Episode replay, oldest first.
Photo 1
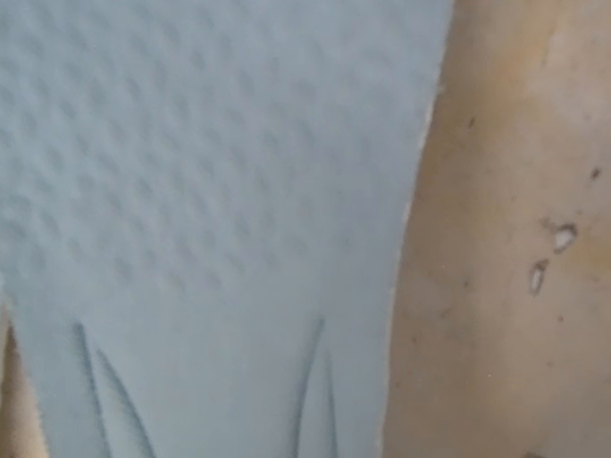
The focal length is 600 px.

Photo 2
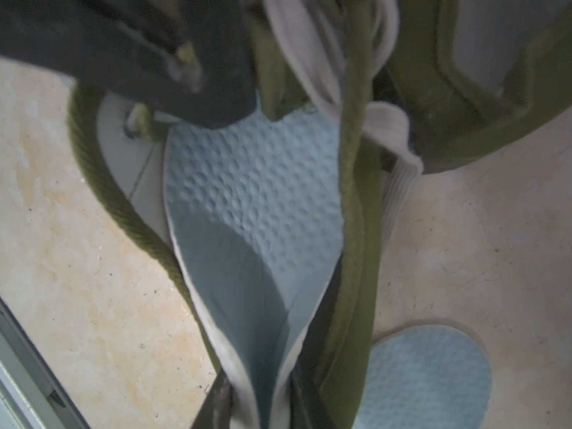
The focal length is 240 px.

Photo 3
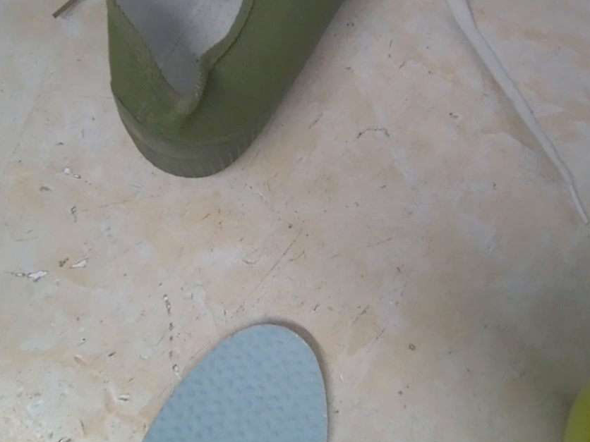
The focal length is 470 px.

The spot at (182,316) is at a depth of 23.5 cm.
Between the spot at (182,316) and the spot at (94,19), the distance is 16.3 cm.
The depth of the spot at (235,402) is 22.3 cm.
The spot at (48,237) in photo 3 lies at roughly 24.2 cm from the camera.
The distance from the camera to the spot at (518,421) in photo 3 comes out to 22.3 cm.
